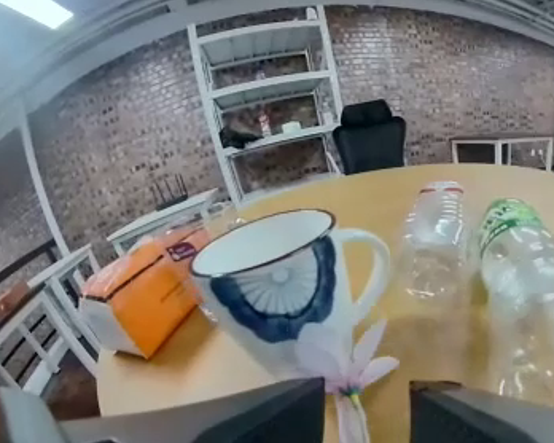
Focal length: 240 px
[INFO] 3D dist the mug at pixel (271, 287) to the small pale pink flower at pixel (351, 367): 7 centimeters.
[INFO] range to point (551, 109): 226 centimeters.
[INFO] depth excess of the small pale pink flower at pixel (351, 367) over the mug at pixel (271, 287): 2 centimeters.
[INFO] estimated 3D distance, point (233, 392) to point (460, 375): 15 centimeters.
